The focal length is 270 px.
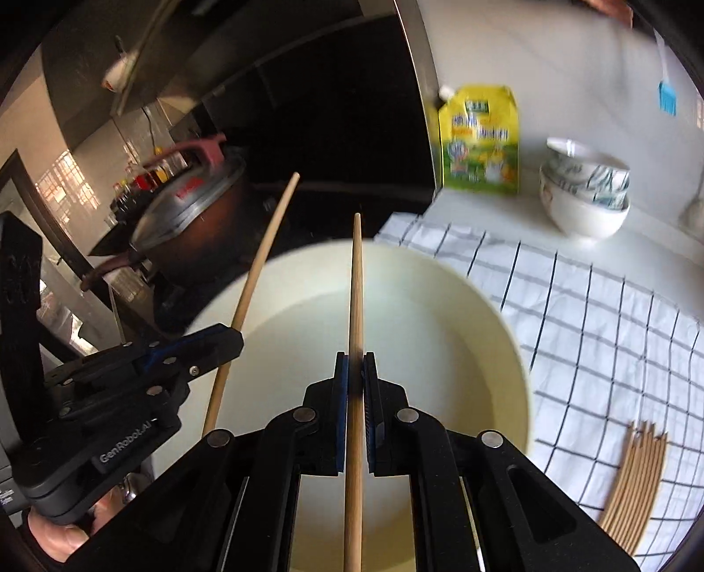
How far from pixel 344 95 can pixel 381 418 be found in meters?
0.42

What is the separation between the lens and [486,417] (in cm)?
16.6

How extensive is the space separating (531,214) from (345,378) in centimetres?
37.0

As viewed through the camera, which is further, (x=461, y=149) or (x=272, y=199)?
(x=272, y=199)

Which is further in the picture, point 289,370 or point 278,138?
point 278,138

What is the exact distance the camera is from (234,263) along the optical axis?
309 mm

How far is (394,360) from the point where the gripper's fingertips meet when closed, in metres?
0.09

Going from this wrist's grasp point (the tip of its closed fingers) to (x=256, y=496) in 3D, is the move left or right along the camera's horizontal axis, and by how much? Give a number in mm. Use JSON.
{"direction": "left", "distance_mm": 23}

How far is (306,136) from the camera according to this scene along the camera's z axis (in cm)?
42.4

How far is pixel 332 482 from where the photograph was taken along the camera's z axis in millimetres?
165

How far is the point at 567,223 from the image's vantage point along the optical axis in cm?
24.3

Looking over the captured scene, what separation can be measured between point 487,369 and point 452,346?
3.8 centimetres

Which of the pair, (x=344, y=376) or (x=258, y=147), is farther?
(x=258, y=147)

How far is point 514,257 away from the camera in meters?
0.26

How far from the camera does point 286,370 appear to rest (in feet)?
0.78

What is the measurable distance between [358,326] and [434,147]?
330 millimetres

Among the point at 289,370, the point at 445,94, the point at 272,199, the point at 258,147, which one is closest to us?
the point at 289,370

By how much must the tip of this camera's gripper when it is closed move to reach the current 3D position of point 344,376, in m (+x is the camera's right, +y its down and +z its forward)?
(-0.004, -0.008, -0.030)

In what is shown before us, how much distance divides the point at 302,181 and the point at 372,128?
0.23 m

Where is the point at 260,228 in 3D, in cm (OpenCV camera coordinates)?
(-12.1, -9.4, 33.1)

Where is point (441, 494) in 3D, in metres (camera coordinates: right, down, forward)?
(0.020, 0.044, 0.047)

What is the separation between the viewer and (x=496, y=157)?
0.32 meters

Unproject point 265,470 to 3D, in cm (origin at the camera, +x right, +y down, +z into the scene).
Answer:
(-2.2, 4.2, 5.4)

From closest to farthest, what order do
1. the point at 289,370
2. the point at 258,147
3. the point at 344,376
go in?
the point at 344,376
the point at 289,370
the point at 258,147

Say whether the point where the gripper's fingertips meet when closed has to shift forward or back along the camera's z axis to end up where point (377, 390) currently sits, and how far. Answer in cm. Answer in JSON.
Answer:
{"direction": "back", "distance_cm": 3.7}

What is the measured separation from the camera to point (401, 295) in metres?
0.25

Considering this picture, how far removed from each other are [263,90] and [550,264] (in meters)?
0.54
